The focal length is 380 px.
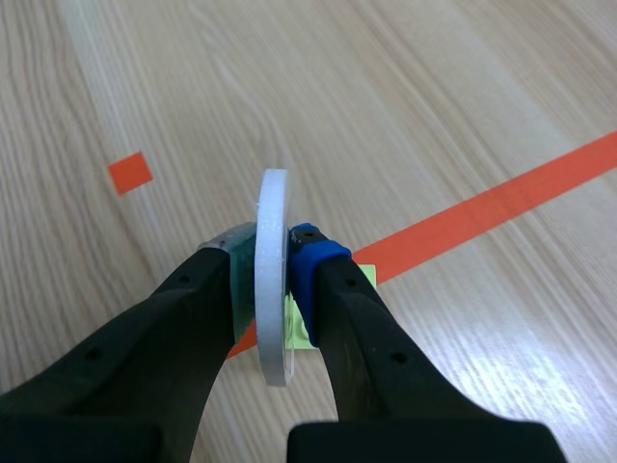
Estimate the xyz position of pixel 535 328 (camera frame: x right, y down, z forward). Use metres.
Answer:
(0.110, 0.049, 0.184)

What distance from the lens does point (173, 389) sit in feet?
0.25

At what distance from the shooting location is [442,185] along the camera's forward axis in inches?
8.28

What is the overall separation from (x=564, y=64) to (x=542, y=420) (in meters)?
0.22

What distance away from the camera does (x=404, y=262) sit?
0.634 feet

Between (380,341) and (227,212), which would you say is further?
(227,212)

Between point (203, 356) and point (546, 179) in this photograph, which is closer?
point (203, 356)

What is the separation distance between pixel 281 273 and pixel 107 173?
15.8 cm

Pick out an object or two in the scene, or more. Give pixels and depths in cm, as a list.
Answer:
- disc (273, 281): 9.3 cm

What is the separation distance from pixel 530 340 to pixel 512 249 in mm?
47

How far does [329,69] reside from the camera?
0.778 ft

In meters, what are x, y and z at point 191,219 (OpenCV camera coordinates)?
(-0.064, -0.005, 0.197)

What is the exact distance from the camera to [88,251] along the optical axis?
0.616ft

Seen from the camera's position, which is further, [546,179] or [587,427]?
[546,179]

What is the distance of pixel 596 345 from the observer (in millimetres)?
182

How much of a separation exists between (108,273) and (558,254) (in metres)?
0.23

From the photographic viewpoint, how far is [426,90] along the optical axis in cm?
23.5

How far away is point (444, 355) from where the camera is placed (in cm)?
17.8
